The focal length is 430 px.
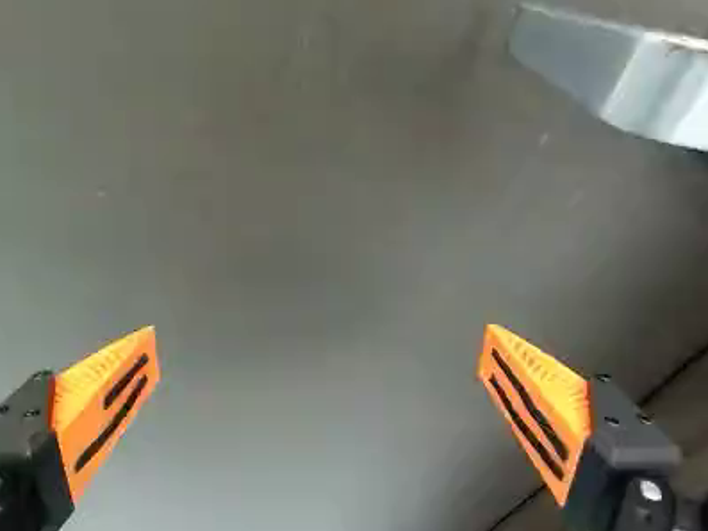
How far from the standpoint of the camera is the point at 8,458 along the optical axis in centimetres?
10.2

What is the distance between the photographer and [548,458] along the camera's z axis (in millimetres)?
140

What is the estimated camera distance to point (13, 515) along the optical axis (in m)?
0.095

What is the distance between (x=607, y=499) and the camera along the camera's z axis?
4.62 inches

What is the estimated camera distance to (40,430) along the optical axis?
0.359ft

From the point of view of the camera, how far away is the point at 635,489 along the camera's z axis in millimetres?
113
